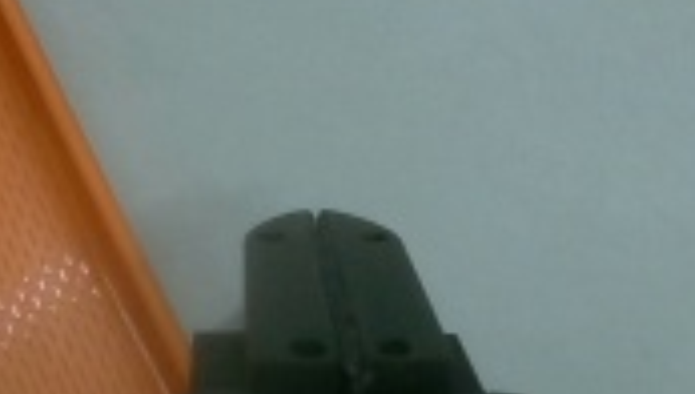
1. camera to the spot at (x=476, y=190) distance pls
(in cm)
Around 13.8 cm.
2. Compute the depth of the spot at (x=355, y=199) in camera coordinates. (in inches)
Estimated at 5.1 in.
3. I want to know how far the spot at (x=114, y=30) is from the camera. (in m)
0.127 m or so.
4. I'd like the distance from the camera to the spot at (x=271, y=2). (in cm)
Maybe 13.9 cm.
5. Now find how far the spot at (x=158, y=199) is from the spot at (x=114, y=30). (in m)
Straight line: 0.028 m.
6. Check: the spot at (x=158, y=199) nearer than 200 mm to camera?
yes
